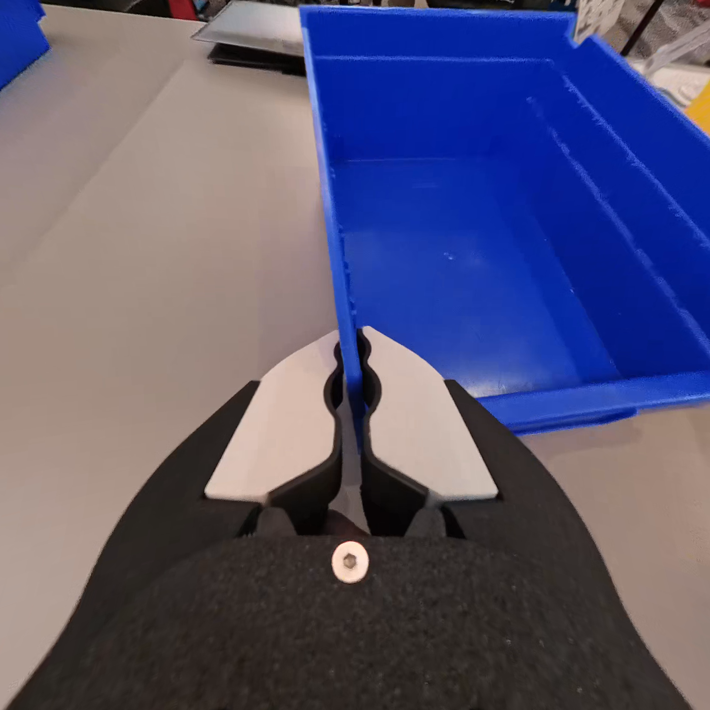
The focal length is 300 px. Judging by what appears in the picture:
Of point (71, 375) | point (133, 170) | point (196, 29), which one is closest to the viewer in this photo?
point (71, 375)

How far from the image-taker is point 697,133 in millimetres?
163

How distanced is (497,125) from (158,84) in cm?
39.1

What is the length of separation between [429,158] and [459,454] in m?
0.324

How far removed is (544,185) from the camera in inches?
10.06

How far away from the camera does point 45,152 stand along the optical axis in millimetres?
291

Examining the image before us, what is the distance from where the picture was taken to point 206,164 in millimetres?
287

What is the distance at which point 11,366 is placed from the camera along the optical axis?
18.9cm

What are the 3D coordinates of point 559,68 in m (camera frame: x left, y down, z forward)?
(-0.161, -0.225, 0.235)

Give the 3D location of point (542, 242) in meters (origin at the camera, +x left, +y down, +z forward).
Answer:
(-0.163, -0.098, 0.259)

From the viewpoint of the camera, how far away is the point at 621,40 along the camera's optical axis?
7.308 ft

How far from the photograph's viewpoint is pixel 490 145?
29.6cm

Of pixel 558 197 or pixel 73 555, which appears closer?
pixel 73 555

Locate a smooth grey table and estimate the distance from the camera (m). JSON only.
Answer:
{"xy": [154, 269], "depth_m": 0.229}

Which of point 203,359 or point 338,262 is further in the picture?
point 203,359

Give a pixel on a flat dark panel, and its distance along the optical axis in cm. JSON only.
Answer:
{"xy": [259, 60], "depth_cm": 36.8}

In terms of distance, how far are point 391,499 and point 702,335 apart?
0.682 ft

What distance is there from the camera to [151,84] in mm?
355

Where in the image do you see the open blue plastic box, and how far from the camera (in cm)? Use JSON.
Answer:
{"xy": [480, 269], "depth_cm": 24.5}

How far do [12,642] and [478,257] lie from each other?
352 mm
